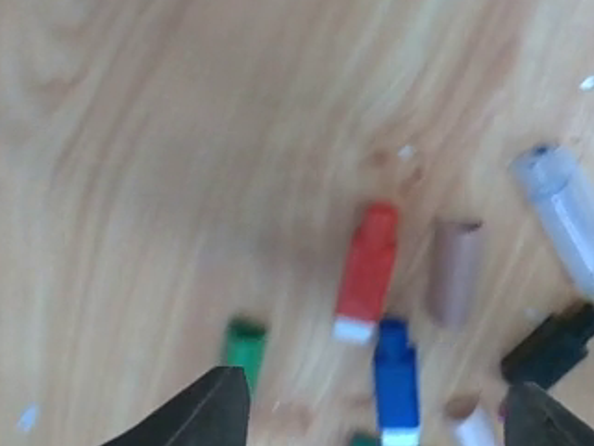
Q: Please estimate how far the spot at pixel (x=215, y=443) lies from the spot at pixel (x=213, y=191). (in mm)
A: 118 millimeters
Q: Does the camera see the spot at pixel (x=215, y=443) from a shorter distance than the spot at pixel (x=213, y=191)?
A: Yep.
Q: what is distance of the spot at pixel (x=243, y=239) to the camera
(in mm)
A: Around 236 millimeters.
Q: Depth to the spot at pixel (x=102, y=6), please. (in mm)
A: The camera is 221 millimeters from the spot at pixel (x=102, y=6).
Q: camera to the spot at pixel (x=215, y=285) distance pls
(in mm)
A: Somewhere near 242 millimeters.
